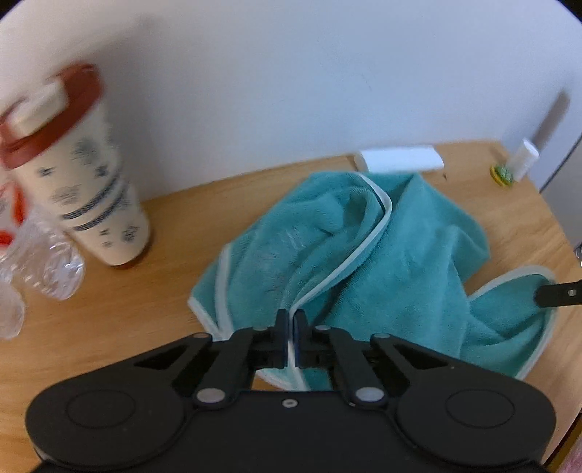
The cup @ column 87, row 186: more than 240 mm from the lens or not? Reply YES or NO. NO
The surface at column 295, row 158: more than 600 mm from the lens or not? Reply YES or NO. NO
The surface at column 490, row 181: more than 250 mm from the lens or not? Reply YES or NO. YES
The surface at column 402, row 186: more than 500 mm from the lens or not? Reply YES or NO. NO
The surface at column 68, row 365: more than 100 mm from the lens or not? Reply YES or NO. YES
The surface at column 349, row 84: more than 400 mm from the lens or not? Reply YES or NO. NO
